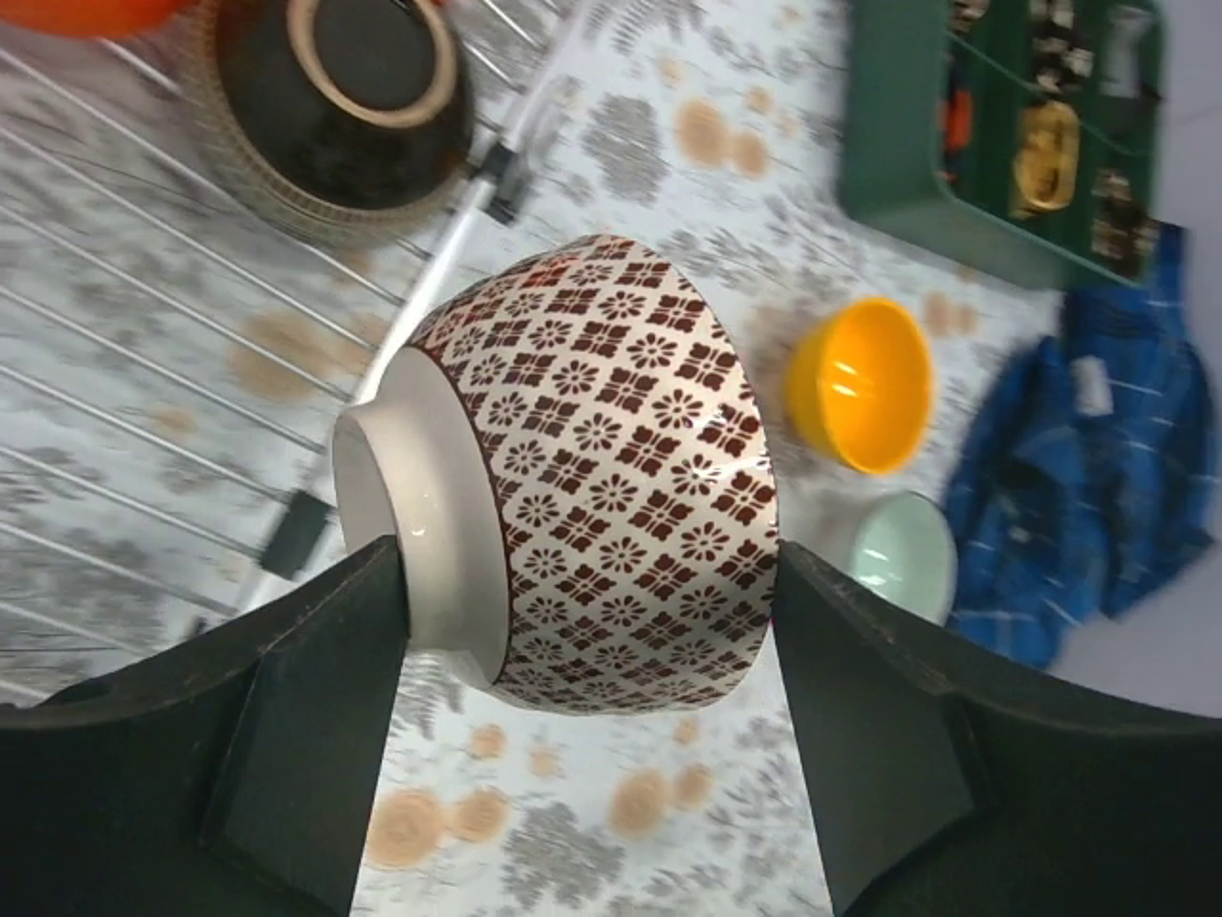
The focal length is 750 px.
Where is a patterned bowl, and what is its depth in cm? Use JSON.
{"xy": [611, 459], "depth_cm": 12.3}
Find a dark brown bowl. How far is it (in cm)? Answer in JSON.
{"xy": [344, 86], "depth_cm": 24.2}
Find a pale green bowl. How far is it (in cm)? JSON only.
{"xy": [902, 554], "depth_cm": 53.0}
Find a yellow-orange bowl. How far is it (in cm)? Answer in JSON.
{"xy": [863, 383], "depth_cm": 51.1}
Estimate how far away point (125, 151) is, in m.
0.297
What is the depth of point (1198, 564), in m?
0.678
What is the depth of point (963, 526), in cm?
58.6
